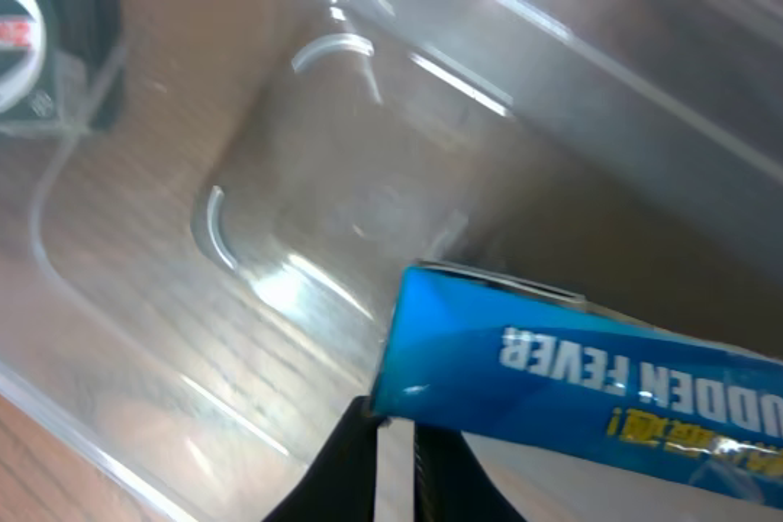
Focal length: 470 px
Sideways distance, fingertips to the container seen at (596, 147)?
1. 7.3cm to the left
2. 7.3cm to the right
2
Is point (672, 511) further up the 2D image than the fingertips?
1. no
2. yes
1
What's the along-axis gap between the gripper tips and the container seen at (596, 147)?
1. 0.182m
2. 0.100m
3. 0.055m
2
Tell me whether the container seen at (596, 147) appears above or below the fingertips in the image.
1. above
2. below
1
